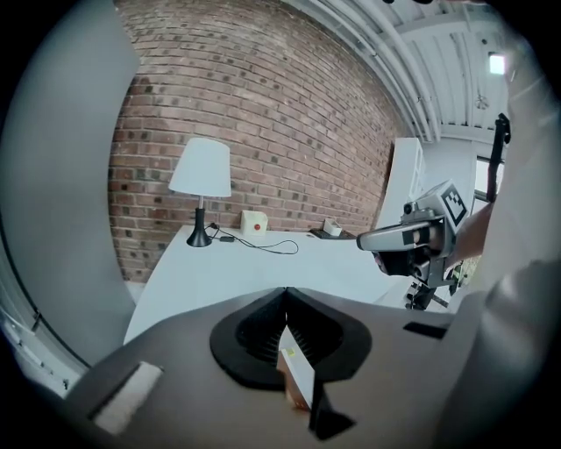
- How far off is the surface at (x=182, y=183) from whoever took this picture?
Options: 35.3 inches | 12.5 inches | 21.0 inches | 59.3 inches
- 12.5 inches
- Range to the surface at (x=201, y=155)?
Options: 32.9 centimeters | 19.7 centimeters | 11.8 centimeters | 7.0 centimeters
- 32.9 centimeters
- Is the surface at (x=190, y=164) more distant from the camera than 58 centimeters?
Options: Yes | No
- No
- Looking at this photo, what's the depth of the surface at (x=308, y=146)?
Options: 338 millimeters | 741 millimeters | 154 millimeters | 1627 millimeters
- 741 millimeters
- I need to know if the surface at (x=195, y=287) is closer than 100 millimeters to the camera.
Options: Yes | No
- No
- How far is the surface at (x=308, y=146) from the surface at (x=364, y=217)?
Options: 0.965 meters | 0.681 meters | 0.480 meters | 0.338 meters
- 0.965 meters
